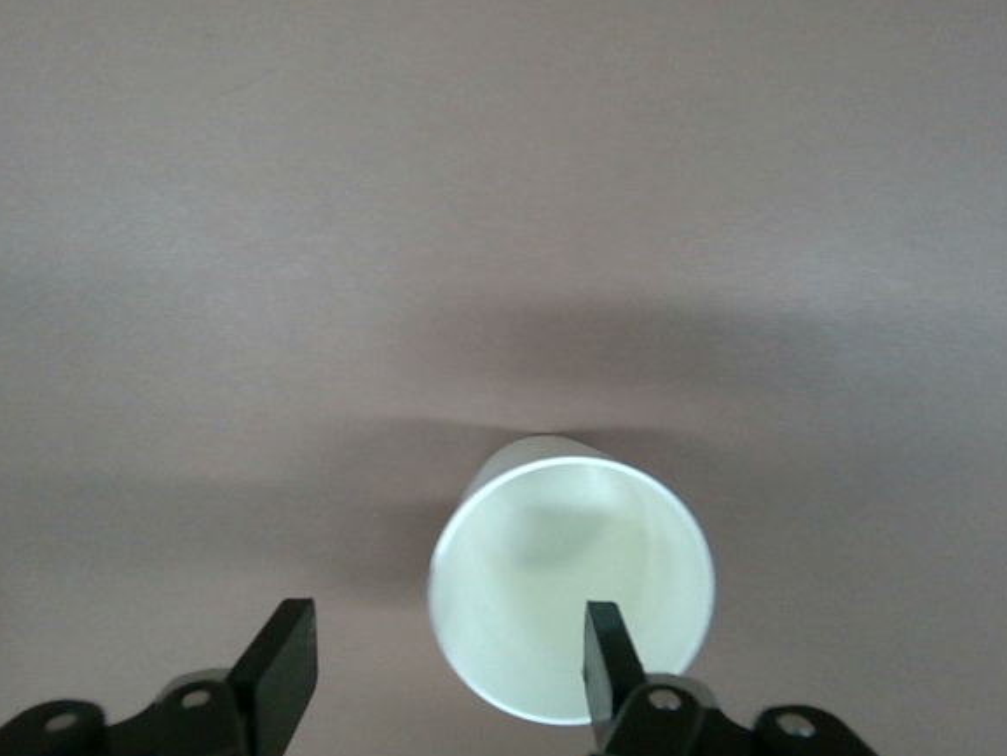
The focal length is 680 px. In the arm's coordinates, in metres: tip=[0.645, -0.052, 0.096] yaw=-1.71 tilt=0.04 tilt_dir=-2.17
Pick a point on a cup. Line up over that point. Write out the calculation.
Cup: at (557, 529)
Spot straight below the gripper: (450, 603)
Gap right in the image ~ 0.039 m
Gap up in the image ~ -0.001 m
Image right, in the arm's axes = (cos(yaw), sin(yaw)) = (cos(-1.71), sin(-1.71)) = (-0.139, -0.990)
Image up, in the arm's axes = (-sin(yaw), cos(yaw)) = (0.990, -0.139)
Move = gap right * image right + gap up * image up = 0.039 * (-0.139, -0.990) + (-0.001) * (0.990, -0.139) = (-0.006, -0.038) m
New position = tip + move = (0.645, -0.052) + (-0.006, -0.038) = (0.639, -0.090) m
Distance to move = sqrt((-0.006)**2 + (-0.038)**2) = 0.038 m
Lined up already (within 0.02 m)? 0.038 >= 0.02, so no
